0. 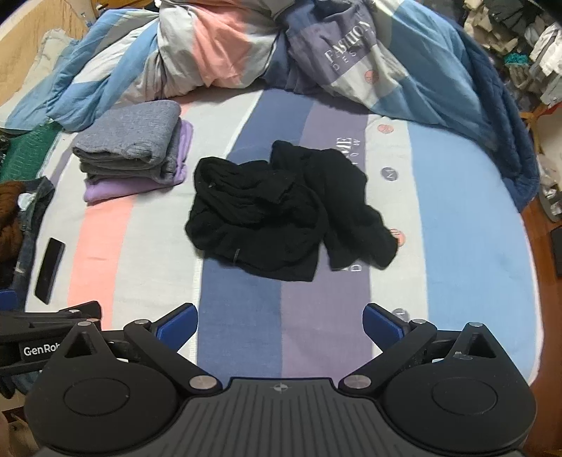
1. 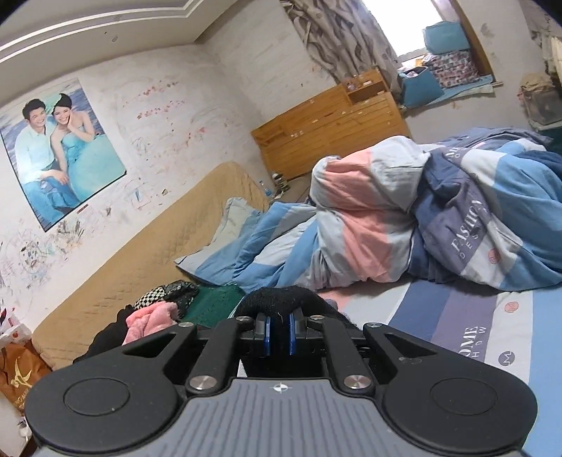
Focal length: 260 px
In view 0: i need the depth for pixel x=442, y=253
Close to 19.9 inches.
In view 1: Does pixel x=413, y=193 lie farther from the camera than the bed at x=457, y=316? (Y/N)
Y
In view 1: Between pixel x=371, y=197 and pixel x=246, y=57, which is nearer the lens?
Pixel x=371, y=197 is closer.
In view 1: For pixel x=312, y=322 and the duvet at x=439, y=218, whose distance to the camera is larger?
I think the duvet at x=439, y=218.
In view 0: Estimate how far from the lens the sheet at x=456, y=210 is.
I'd estimate 21.5 inches.
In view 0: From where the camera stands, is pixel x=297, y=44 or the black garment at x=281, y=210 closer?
The black garment at x=281, y=210, I think.
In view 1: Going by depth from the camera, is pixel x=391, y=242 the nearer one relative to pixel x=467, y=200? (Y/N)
N
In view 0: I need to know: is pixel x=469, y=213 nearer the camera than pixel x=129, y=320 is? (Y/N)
N
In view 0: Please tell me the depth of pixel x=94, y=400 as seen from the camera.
1.6 inches or so.
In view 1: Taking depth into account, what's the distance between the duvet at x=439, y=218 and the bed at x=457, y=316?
Somewhere around 9.6 inches.
